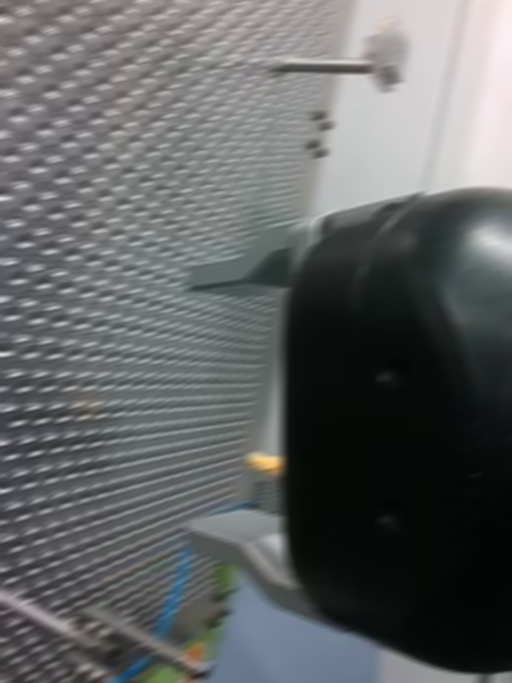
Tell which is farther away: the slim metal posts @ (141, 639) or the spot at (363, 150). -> The spot at (363, 150)
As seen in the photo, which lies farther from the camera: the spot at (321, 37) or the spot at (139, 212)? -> The spot at (321, 37)
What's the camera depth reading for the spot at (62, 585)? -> About 0.438 m
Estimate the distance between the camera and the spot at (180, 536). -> About 0.590 m
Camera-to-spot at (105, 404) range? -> About 0.442 m
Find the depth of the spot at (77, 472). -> About 0.429 m
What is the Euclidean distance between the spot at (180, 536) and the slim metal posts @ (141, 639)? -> About 0.331 m
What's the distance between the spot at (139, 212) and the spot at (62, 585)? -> About 0.260 m
